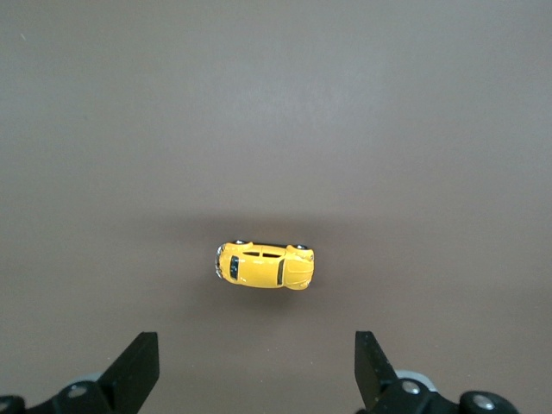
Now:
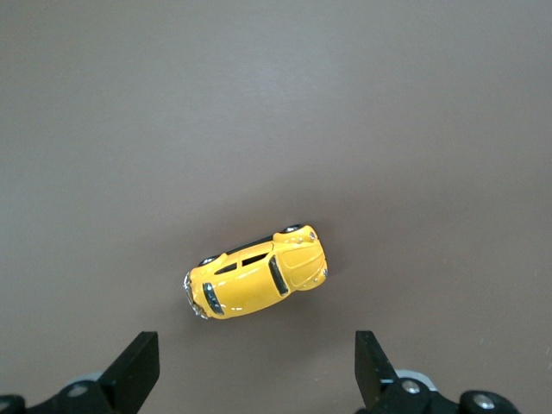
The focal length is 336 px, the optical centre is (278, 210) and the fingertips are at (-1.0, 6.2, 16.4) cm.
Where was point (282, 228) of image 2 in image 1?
[294, 244]
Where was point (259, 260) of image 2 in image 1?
[274, 258]
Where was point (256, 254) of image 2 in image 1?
[273, 253]
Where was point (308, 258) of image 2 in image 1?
[302, 270]
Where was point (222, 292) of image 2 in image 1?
[241, 266]
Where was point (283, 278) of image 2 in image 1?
[282, 275]
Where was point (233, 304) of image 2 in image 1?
[243, 276]
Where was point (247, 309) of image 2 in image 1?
[250, 283]
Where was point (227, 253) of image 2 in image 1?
[253, 243]
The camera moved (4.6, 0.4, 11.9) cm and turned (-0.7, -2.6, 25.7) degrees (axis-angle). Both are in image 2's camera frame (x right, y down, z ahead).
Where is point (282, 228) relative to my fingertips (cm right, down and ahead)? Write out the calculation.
In image 1: (294, 244)
Lens distortion: small
With the camera's turn undone = (294, 244) rotated by (0.7, 2.6, -25.7) degrees = (321, 226)
Parallax in x = 321 − 282 = 39 px
Pixels from centre = 321 − 278 = 43 px
Depth = (focal length × move right − pixels from centre × move ahead) / parallax = (336 × 4.6 − 43 × 11.9) / 39 = (1545.6 − 511.7) / 39 = 1033.9 / 39 = 26.5 cm
Right of the camera = (x − centre x) × depth / focal length = (282 − 278) × 26.5 / 336 = 0.3 cm
Down from the camera = (y − centre y) × depth / focal length = (228 − 210) × 26.5 / 336 = 1.4 cm
Offset = (right, down, depth) − fingertips = (0.3, 1.4, 26.5) − (-1.0, 6.2, 16.4) = (1.3, -4.8, 10.1) cm
Between the fingers? no
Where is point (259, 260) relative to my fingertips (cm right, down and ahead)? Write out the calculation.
In image 1: (274, 258)
Lens distortion: small
With the camera's turn undone = (274, 258) rotated by (0.7, 2.6, -25.7) degrees = (309, 248)
Parallax in x = 309 − 259 = 50 px
Pixels from centre = 309 − 278 = 31 px
Depth = (focal length × move right − pixels from centre × move ahead) / parallax = (336 × 4.6 − 31 × 11.9) / 50 = (1545.6 − 368.9) / 50 = 1176.7 / 50 = 23.5 cm
Right of the camera = (x − centre x) × depth / focal length = (259 − 278) × 23.5 / 336 = -1.3 cm
Down from the camera = (y − centre y) × depth / focal length = (260 − 210) × 23.5 / 336 = 3.5 cm
Offset = (right, down, depth) − fingertips = (-1.3, 3.5, 23.5) − (-1.0, 6.2, 16.4) = (-0.3, -2.7, 7.1) cm
Between the fingers? no
